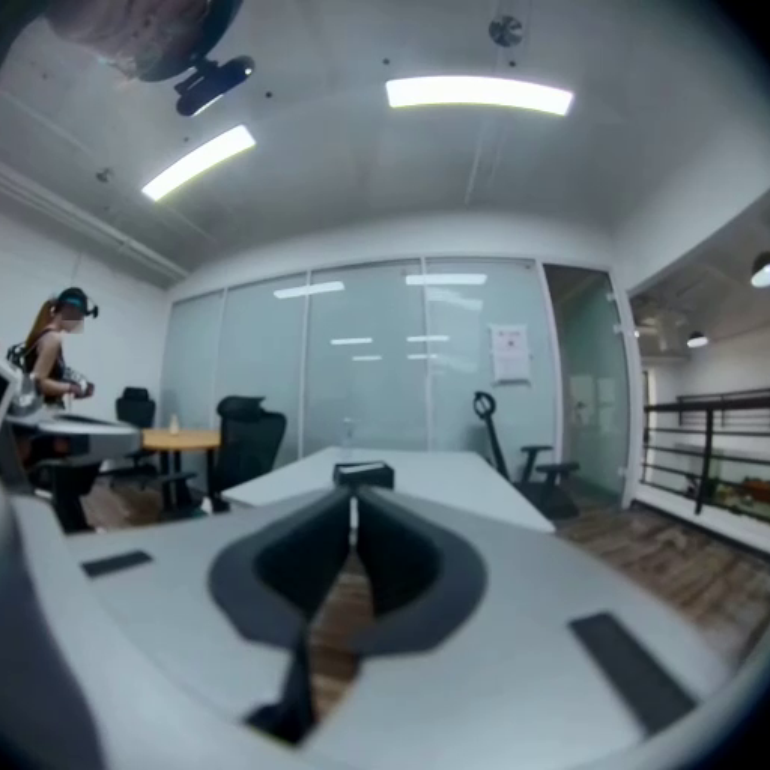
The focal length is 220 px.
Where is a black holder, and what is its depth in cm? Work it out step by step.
Location: (363, 474)
Edges: (333, 474), (394, 474)
Span in the image = 394 - 333 = 61 px
Real span ≈ 21.7 cm
Depth = focal length · real span / span in the image = 220 · 21.7 / 61 = 78.3 cm
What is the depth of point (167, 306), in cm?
269.7
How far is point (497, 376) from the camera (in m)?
1.61
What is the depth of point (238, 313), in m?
2.28
